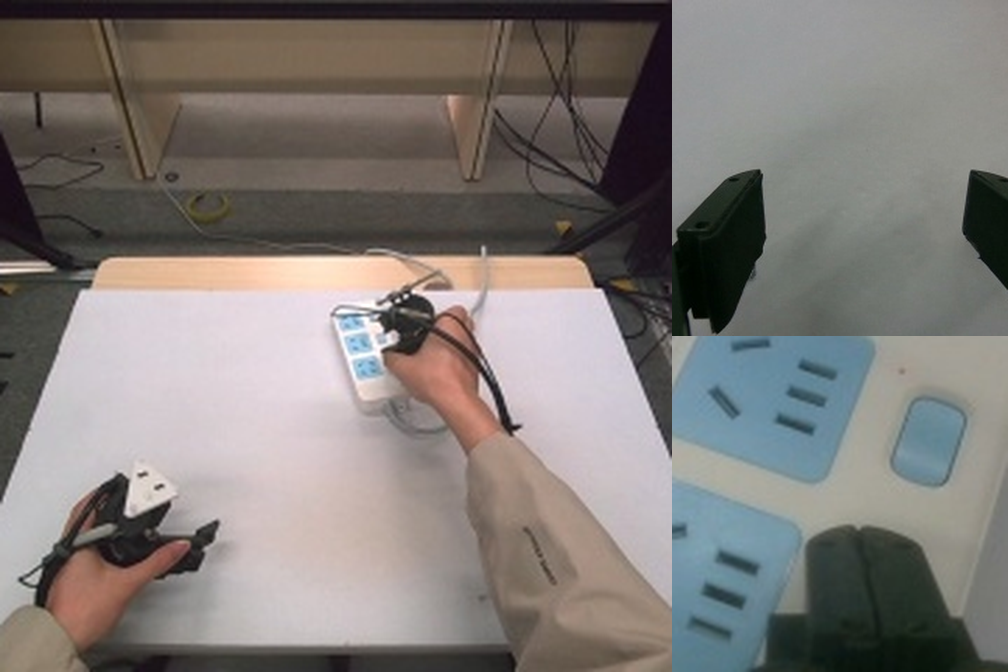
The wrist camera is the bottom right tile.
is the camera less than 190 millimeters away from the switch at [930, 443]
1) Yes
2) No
1
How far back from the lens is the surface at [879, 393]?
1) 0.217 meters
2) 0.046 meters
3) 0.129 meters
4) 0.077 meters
3
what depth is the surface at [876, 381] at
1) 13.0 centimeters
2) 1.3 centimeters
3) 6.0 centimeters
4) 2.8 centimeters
1
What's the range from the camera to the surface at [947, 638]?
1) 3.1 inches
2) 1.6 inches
1
